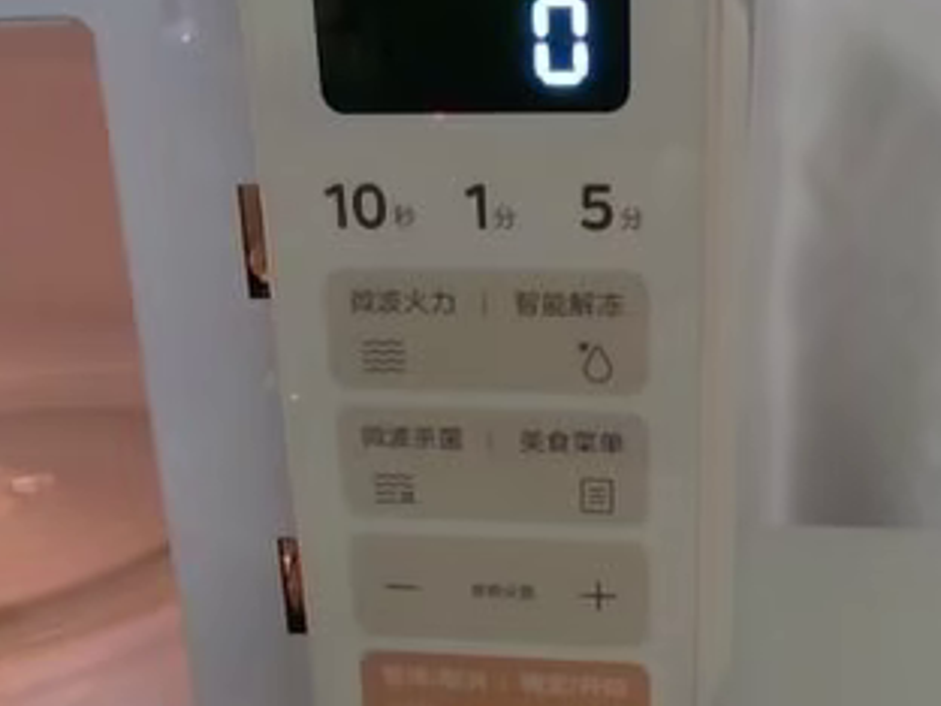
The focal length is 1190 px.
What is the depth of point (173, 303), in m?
0.220
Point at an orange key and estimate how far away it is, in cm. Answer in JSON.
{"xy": [505, 704], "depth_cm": 24.1}
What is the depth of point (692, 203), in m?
0.204
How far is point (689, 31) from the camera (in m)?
0.194
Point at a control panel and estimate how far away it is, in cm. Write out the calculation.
Pixel: (487, 405)
Edges: (284, 418), (715, 397)
Size in the image = √((715 − 284)² + (418 − 397)²) = 432 px
Actual size ≈ 8.1 cm
Distance = focal length × actual size / size in the image = 1190 × 8.1 / 432 = 22.3 cm
